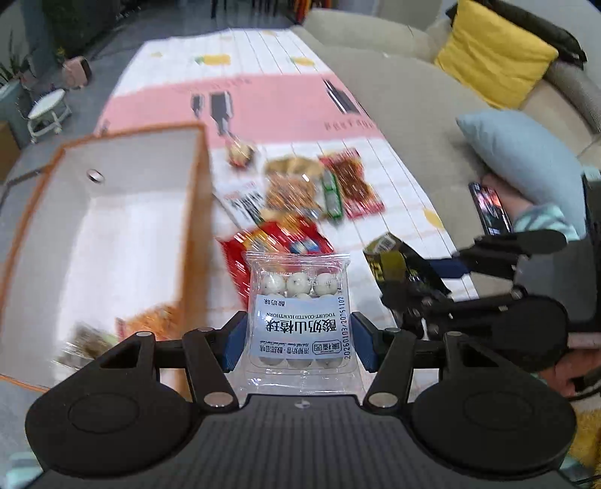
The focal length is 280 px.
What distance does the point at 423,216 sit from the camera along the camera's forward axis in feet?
1.321

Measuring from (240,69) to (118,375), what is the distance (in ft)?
2.370

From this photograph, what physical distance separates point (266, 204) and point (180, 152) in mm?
130

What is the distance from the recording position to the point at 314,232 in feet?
1.053

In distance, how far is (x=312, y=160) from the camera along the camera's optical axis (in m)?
0.396

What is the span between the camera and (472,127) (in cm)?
45.1

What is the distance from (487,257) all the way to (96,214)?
1.540 ft

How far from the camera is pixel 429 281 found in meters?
0.222

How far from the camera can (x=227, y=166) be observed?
40.3 cm

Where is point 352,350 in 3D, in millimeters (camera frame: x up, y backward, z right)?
(-50, -135, 26)

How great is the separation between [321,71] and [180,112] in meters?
0.382

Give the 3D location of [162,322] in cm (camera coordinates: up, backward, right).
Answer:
(-6.6, -23.3, -12.9)

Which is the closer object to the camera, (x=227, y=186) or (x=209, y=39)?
(x=227, y=186)

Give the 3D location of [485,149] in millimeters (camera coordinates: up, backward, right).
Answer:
(206, -451, 373)

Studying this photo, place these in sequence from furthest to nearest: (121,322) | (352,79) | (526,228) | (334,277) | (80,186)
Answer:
(352,79) → (526,228) → (80,186) → (121,322) → (334,277)

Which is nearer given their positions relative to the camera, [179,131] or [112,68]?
[179,131]

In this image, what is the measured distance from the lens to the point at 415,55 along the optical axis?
89.0cm

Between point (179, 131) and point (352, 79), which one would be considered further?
point (352, 79)

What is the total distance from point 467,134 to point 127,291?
648 mm

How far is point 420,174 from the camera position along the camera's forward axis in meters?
0.470

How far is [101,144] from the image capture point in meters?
0.266

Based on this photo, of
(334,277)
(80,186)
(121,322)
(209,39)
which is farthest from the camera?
(209,39)

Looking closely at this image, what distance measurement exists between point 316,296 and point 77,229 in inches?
14.27
